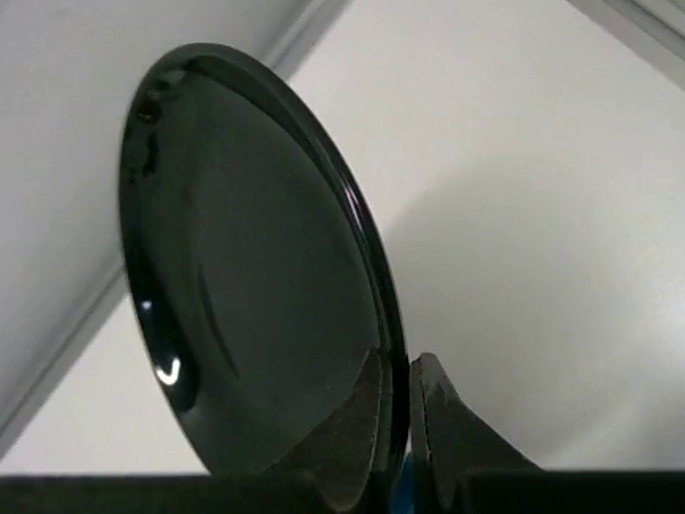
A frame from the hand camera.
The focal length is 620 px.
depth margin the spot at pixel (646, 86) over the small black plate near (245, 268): 93 millimeters
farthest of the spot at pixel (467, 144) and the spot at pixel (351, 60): the spot at pixel (351, 60)
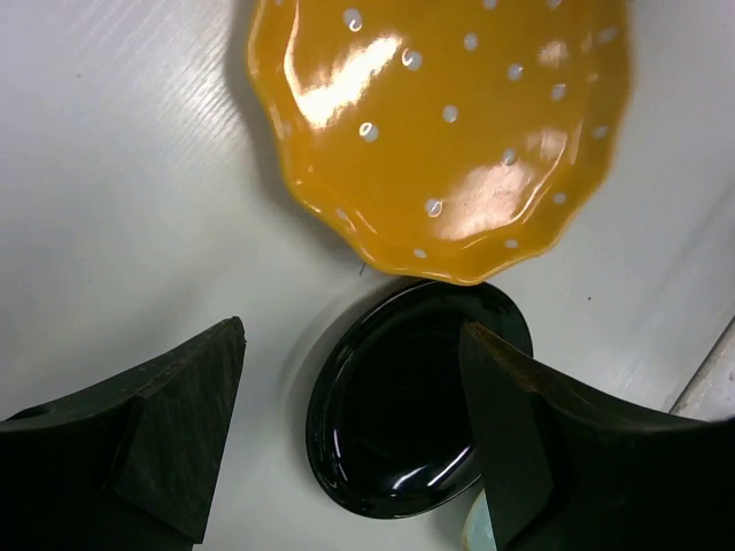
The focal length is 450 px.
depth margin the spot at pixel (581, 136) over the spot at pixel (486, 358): 125 millimeters
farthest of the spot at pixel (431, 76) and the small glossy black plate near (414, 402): the small glossy black plate near (414, 402)
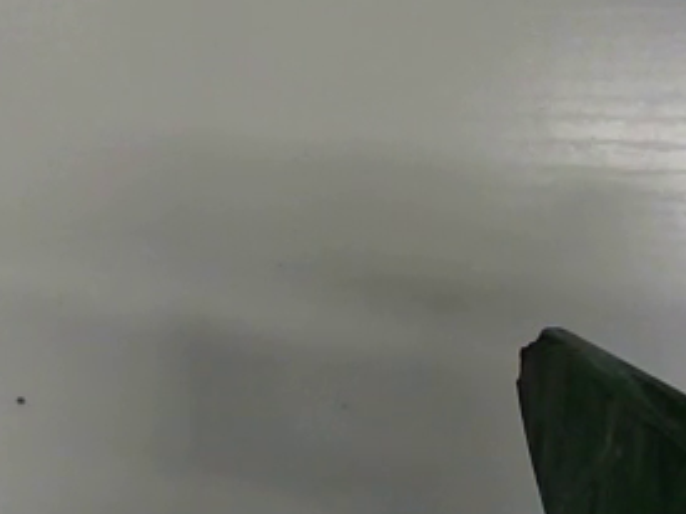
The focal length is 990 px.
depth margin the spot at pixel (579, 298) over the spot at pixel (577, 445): 104 millimeters
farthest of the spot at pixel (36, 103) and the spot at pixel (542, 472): the spot at pixel (36, 103)
